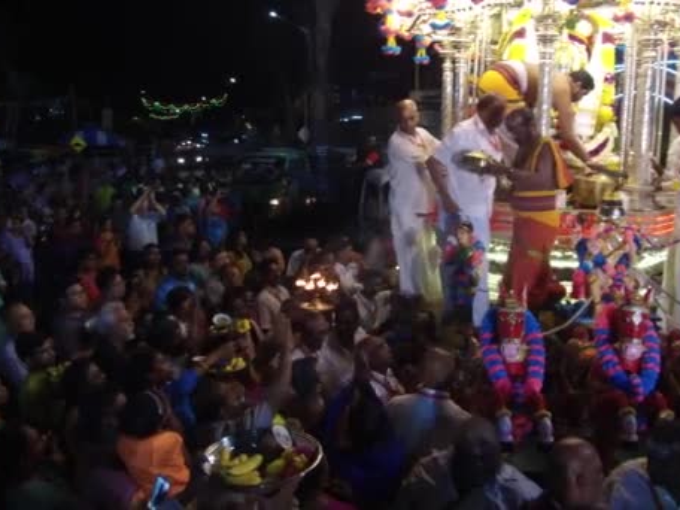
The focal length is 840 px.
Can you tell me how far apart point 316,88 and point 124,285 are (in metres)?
16.7

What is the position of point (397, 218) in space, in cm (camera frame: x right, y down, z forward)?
(52, -33, 768)

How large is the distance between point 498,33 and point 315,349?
5.45 m

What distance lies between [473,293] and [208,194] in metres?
6.99

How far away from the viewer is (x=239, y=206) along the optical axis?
1430 cm

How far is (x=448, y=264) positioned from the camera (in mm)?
6701

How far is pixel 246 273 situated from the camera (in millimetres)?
8107

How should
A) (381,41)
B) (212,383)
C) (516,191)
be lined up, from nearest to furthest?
(212,383), (516,191), (381,41)

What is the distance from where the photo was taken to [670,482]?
296cm

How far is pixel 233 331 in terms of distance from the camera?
576cm

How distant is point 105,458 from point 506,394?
2.19 meters

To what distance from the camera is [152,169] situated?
17193mm

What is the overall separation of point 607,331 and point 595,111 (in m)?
4.13

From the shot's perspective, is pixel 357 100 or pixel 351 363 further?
pixel 357 100

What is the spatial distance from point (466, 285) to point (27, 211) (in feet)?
21.6

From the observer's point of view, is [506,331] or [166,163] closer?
[506,331]

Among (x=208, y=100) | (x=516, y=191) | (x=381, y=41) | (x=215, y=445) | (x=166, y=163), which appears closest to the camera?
(x=215, y=445)

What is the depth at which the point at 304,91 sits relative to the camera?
33146mm

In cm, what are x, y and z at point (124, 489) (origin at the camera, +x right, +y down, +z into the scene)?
(-90, 98, 354)

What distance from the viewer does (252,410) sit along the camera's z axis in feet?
12.3

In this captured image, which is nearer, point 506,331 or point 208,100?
point 506,331

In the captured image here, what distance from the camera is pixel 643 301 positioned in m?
4.80

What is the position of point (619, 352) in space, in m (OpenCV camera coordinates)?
(1.57, 0.55, 4.70)
